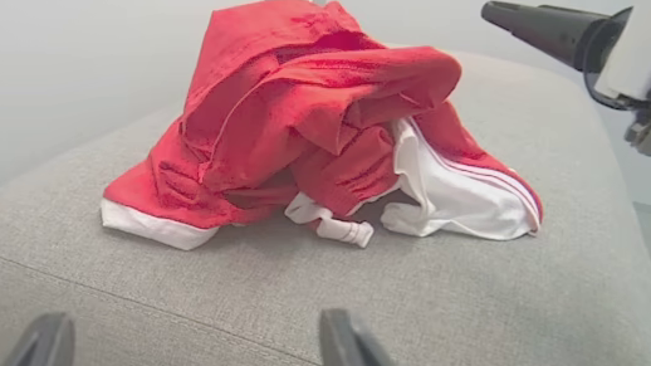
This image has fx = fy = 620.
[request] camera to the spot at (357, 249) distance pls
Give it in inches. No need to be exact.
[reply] 17 inches
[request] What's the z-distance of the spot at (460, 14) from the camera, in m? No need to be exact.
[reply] 1.49 metres
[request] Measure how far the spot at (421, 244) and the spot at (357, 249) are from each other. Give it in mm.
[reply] 47 millimetres
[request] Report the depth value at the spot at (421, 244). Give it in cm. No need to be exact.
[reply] 44 centimetres
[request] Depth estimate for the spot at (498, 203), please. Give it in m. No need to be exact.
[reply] 0.46 metres
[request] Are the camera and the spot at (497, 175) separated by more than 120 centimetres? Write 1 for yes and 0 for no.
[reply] 0
